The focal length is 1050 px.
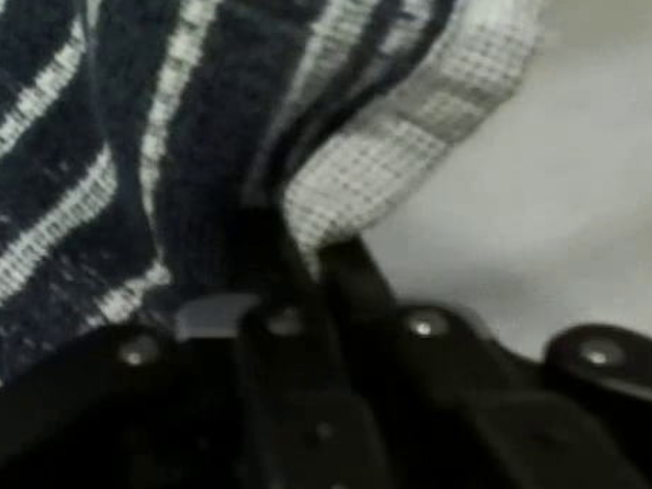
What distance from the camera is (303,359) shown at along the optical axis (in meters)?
0.123

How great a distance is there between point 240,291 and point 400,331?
0.024 m

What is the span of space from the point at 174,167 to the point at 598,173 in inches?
5.04

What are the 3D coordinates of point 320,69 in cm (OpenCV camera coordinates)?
(-0.1, -2.4, 14.5)

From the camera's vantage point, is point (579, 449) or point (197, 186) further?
point (197, 186)

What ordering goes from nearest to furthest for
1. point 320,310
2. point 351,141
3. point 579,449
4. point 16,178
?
point 579,449 → point 320,310 → point 351,141 → point 16,178

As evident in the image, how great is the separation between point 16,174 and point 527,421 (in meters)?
0.128

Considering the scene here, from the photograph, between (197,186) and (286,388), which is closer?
(286,388)

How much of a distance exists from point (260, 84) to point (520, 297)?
13.2 cm

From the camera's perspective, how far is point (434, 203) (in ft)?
0.818

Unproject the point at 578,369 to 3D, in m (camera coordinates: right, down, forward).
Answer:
(0.027, 0.014, 0.127)

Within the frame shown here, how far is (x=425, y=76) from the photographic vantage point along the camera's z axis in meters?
0.150

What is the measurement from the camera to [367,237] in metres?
0.250

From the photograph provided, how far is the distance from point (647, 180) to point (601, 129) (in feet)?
0.055

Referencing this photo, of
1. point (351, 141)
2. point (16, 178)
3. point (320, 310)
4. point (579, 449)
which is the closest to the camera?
point (579, 449)

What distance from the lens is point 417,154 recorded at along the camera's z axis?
158mm

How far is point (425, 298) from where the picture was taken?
25.8 centimetres

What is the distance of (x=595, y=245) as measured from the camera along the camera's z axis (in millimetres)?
259

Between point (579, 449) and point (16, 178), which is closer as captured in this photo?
point (579, 449)

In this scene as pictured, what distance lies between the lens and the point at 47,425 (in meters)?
0.104

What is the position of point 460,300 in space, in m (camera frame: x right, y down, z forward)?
(0.030, 0.013, 0.259)

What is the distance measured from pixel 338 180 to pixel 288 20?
0.089 feet

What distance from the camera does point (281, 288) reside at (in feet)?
0.460
